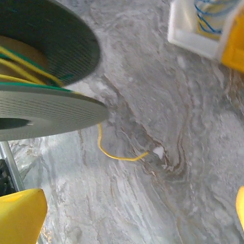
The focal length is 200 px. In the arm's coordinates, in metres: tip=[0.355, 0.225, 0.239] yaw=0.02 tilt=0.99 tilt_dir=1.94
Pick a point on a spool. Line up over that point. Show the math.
Spool: at (32, 106)
Where the gripper would land: (215, 211)
Gap right in the image ≈ -0.071 m
Gap up in the image ≈ 0.059 m
Image right, in the arm's axes = (cos(yaw), sin(yaw)) = (cos(0.02), sin(0.02)) = (1.000, 0.020)
Image up, in the arm's axes = (-sin(yaw), cos(yaw)) = (-0.020, 1.000)
Move = gap right × image right + gap up × image up = -0.071 × (1.000, 0.020) + 0.059 × (-0.020, 1.000) = (-0.072, 0.058) m
New position = tip + move = (0.355, 0.225) + (-0.072, 0.058) = (0.283, 0.283) m
Distance to move = √((-0.072)² + 0.058²) = 0.092 m
Lined up before the move (within 0.02 m)? 0.092 ≥ 0.02, so no
